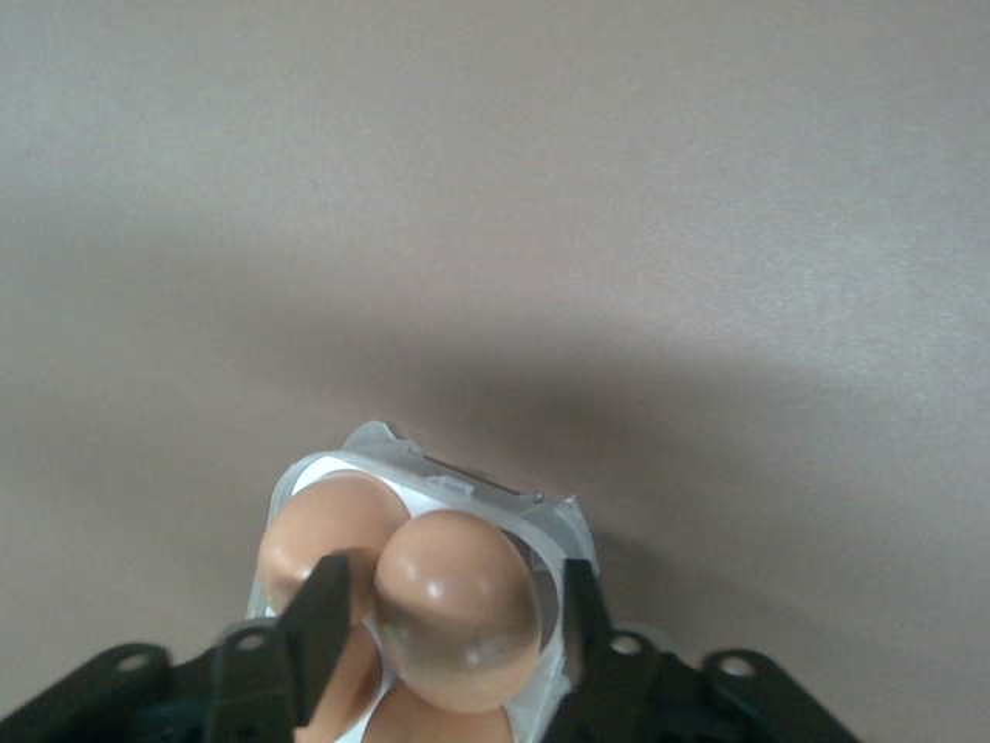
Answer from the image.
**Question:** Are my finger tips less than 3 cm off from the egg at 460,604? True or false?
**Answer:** True

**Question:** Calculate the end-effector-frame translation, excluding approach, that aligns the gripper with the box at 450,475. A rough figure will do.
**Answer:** Left 0 cm, up 2 cm

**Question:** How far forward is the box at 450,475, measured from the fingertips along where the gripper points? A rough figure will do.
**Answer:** Approx. 4 cm

